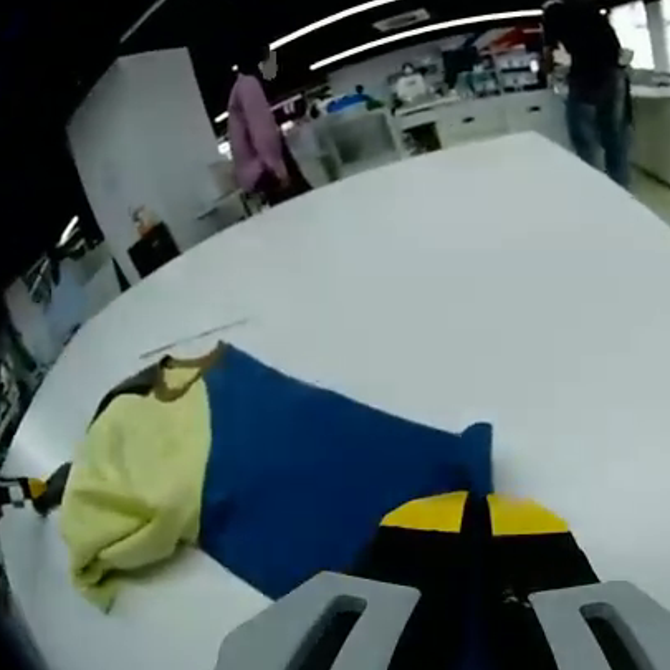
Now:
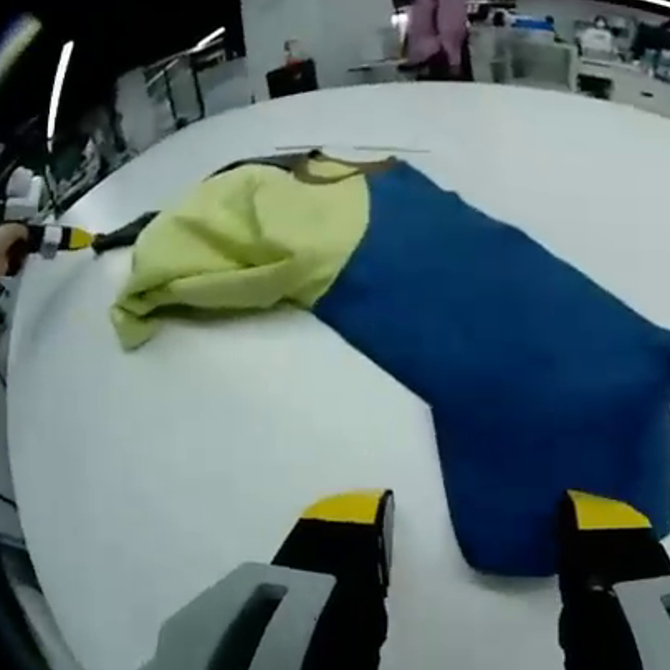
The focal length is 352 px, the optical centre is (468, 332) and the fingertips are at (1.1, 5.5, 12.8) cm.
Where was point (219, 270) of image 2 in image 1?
[124, 535]
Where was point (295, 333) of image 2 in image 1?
[197, 572]
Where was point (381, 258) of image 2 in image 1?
[229, 470]
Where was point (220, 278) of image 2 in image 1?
[129, 542]
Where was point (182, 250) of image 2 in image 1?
[93, 521]
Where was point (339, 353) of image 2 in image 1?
[228, 584]
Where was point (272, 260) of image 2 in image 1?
[154, 513]
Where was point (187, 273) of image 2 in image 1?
[106, 543]
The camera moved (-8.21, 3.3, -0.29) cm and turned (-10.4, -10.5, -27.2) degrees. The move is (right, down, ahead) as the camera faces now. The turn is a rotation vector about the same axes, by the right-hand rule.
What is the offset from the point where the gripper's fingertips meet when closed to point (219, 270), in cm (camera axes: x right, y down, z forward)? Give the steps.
Same point in image 1: (124, 535)
Lens distortion: too large to triangulate
Estimated depth ≈ 18.3 cm
Right of the camera ≈ -16.1 cm
Down from the camera ≈ -4.0 cm
From the fingertips = (right, down, depth) - fingertips = (-16.1, -4.0, 18.3) - (1.1, 5.5, 12.8) = (-17.2, -9.5, 5.5) cm
Would closing now pinch that exact spot? no
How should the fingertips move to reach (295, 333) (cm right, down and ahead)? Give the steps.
Same point in image 1: (197, 572)
Lens distortion: too large to triangulate
Estimated depth ≈ 17.5 cm
Right of the camera ≈ -9.4 cm
Down from the camera ≈ 0.0 cm
From the fingertips = (right, down, depth) - fingertips = (-9.4, 0.0, 17.5) - (1.1, 5.5, 12.8) = (-10.5, -5.5, 4.7) cm
Would closing now pinch that exact spot? no
